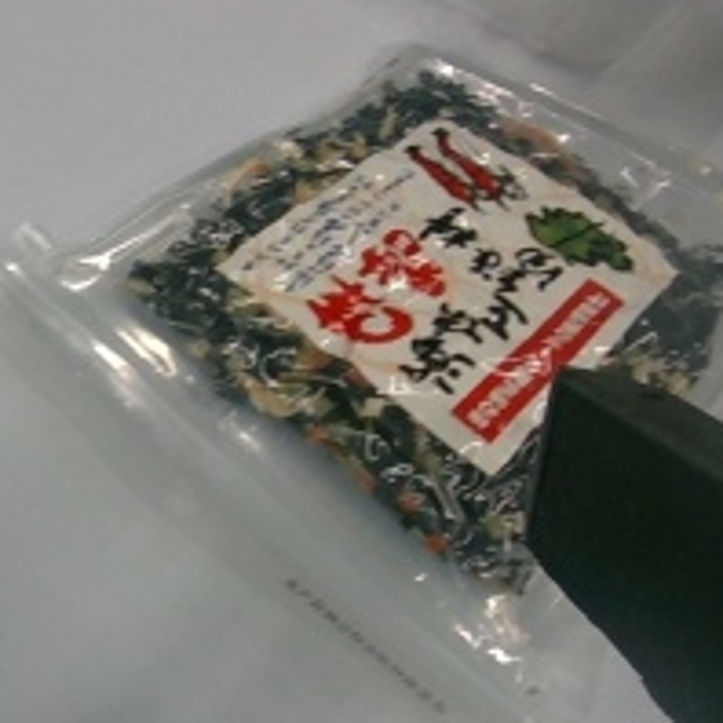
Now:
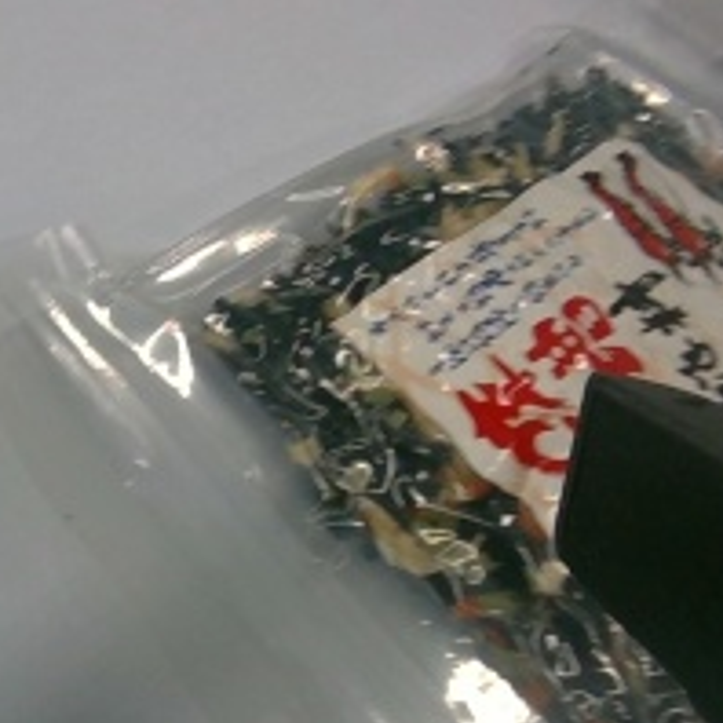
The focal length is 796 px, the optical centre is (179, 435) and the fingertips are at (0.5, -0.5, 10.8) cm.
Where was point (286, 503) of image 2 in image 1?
[191, 384]
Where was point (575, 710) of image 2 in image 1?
[391, 489]
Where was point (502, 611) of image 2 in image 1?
[341, 437]
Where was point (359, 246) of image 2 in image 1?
[234, 216]
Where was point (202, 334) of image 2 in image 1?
[126, 283]
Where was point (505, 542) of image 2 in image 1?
[340, 390]
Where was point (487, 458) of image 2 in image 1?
[327, 339]
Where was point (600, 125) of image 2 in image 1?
[423, 112]
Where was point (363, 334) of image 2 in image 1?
[237, 271]
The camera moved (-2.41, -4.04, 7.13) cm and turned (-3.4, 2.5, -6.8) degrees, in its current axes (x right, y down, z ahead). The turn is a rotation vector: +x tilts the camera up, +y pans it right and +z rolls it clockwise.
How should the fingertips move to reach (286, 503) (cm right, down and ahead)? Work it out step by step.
Match in image 1: (191, 384)
Lens distortion: small
Corrected for the turn = (191, 384) rotated by (3.4, -2.5, 6.8) degrees = (165, 336)
Disparity in y = 336 − 503 = -167 px
Pixels from centre = 336 − 435 = -99 px
Depth = (focal length × move down − pixels from centre × move ahead) / disparity = (796 × (-4.04) − (-99) × 7.13) / (-167) = (-3215.84 − (-705.87)) / (-167) = -2509.97 / (-167) = 15.0 cm
Right of the camera = (x − centre x) × depth / focal length = (286 − 179) × 15.0 / 796 = 2.0 cm
Down from the camera = (y − centre y) × depth / focal length = (503 − 435) × 15.0 / 796 = 1.3 cm
Offset = (right, down, depth) − fingertips = (2.0, 1.3, 15.0) − (0.5, -0.5, 10.8) = (1.5, 1.8, 4.2) cm
If I closed now, would that point be between the fingertips? no
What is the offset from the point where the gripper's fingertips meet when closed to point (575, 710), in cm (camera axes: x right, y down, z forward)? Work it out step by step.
Match in image 1: (391, 489)
Lens distortion: small
Corrected for the turn = (391, 489) rotated by (3.4, -2.5, 6.8) degrees = (349, 464)
Disparity in y = 464 − 710 = -246 px
Pixels from centre = 464 − 435 = 29 px
Depth = (focal length × move down − pixels from centre × move ahead) / disparity = (796 × (-4.04) − 29 × 7.13) / (-246) = (-3215.84 − 206.77) / (-246) = -3422.61 / (-246) = 13.9 cm
Right of the camera = (x − centre x) × depth / focal length = (575 − 179) × 13.9 / 796 = 6.9 cm
Down from the camera = (y − centre y) × depth / focal length = (710 − 435) × 13.9 / 796 = 4.8 cm
Offset = (right, down, depth) − fingertips = (6.9, 4.8, 13.9) − (0.5, -0.5, 10.8) = (6.4, 5.3, 3.1) cm
If I closed now, would that point be between the fingertips? no
